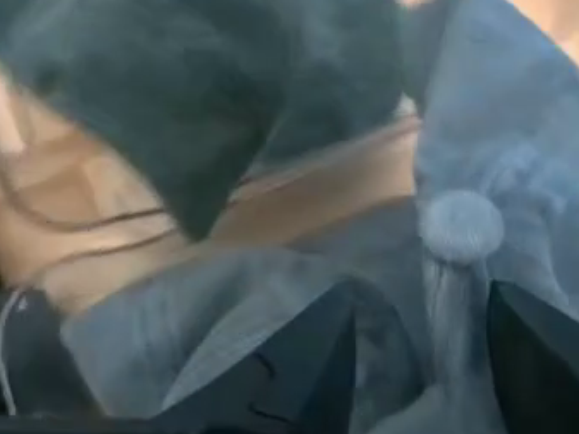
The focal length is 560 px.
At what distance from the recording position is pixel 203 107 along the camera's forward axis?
20.7cm

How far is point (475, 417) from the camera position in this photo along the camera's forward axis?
0.087m

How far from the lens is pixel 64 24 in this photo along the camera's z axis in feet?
0.619

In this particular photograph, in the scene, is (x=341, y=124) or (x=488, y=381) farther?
(x=341, y=124)

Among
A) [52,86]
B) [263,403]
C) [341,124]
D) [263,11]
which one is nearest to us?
[263,403]

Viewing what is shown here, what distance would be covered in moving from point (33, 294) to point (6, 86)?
0.126 metres

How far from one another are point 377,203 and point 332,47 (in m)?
0.085

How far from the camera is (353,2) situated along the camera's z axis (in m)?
0.284

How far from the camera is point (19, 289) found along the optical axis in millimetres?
315

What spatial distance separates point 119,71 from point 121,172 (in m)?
0.149

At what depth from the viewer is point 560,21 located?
0.350m

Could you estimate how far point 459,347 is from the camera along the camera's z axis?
0.093m

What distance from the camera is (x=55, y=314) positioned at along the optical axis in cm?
31.1

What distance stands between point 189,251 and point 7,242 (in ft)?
0.325

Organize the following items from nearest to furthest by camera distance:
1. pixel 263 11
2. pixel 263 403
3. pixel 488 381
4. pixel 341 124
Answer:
pixel 263 403 < pixel 488 381 < pixel 263 11 < pixel 341 124

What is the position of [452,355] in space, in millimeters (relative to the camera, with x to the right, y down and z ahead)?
(29, 24, 95)

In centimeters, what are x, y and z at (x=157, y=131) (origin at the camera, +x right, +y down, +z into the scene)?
(-4.5, -3.0, 20.0)

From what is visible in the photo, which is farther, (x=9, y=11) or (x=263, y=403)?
(x=9, y=11)

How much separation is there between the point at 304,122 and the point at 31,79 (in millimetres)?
124

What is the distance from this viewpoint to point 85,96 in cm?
18.8

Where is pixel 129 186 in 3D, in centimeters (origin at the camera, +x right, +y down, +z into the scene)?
(-9.0, -1.8, 33.1)

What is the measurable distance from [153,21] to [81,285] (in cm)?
17.4

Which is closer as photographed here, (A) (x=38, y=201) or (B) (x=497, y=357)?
(B) (x=497, y=357)
